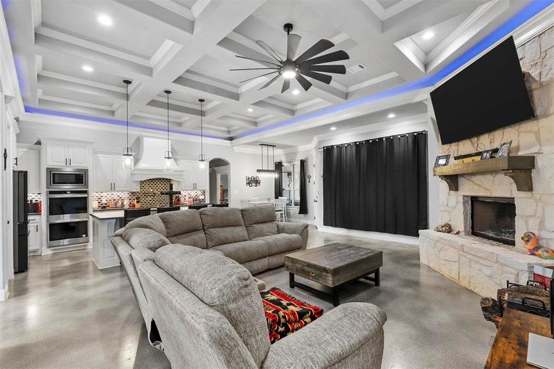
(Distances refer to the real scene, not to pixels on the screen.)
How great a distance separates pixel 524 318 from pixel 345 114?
471cm

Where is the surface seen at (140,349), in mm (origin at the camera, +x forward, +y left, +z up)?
(2168, 1098, -1328)

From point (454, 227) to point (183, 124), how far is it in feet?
21.2

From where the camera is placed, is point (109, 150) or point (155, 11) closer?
point (155, 11)

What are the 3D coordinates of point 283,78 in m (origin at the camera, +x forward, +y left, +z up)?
(4.21, -0.10, 1.66)

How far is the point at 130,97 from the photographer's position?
5.05 meters

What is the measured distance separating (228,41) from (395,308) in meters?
3.59

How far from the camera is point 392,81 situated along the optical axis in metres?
4.50

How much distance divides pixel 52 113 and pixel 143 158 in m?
1.92

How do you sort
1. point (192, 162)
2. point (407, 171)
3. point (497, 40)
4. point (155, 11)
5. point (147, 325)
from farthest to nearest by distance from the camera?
point (192, 162)
point (407, 171)
point (497, 40)
point (155, 11)
point (147, 325)

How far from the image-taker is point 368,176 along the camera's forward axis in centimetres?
639

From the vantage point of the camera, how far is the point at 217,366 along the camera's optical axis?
912 mm

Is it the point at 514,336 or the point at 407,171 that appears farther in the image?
the point at 407,171

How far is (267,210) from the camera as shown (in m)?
4.86

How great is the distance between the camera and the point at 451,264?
3.68m

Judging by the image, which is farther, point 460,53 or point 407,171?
point 407,171

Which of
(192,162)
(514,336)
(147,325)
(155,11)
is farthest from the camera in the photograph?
(192,162)

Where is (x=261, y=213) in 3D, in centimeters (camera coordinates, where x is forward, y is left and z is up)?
(472, 28, -51)

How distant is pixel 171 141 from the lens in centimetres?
745

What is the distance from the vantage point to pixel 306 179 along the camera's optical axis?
916cm

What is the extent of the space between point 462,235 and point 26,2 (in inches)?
220

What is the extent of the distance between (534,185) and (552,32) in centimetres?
150

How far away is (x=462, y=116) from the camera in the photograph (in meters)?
3.66
